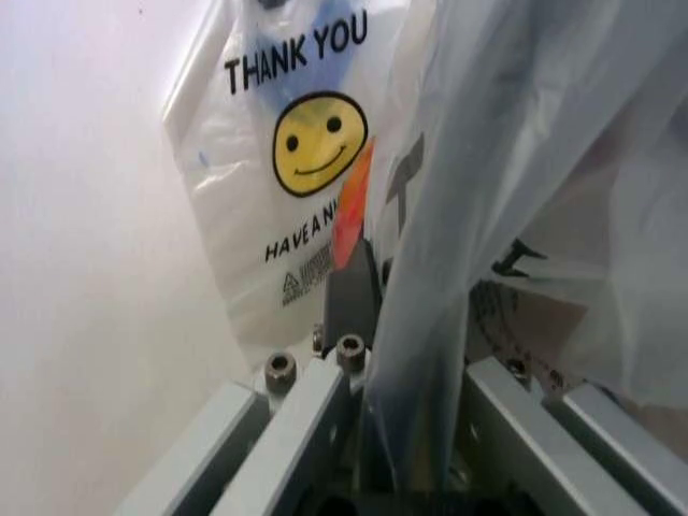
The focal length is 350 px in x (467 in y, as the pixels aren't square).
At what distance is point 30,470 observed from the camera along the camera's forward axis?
0.36 meters

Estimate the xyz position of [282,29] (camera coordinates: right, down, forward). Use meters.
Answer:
(-0.066, -0.192, 0.380)

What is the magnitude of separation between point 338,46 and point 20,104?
0.30m

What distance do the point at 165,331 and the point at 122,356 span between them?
0.05 meters

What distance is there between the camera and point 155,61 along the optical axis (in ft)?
1.09

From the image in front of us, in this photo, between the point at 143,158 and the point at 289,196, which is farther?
the point at 289,196

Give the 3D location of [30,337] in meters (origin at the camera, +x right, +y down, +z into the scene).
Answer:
(-0.299, 0.053, 0.332)

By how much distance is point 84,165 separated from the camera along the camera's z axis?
323 millimetres

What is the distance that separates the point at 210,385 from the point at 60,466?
6.24 inches

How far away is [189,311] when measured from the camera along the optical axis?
0.40 meters

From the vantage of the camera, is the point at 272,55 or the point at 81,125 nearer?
the point at 81,125

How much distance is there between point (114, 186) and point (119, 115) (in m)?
0.05

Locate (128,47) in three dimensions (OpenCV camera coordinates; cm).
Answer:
(-19.7, -14.9, 31.9)

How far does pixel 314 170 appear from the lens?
0.43 m

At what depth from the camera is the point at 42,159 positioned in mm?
307

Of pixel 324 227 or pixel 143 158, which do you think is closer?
pixel 143 158

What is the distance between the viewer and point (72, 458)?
0.38 m

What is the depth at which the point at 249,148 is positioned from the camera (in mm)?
383

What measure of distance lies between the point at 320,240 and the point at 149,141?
0.684ft

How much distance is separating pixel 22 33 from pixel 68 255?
0.472 feet

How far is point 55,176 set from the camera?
1.031ft
